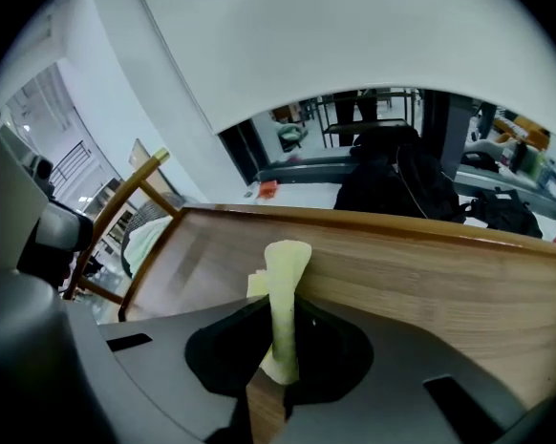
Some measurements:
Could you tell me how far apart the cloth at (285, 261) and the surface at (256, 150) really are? Roughly 905 millimeters.
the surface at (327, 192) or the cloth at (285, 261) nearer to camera The cloth at (285, 261), I think.
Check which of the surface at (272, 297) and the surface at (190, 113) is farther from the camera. It would be the surface at (190, 113).
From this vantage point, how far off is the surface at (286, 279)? About 94 millimeters from the camera.
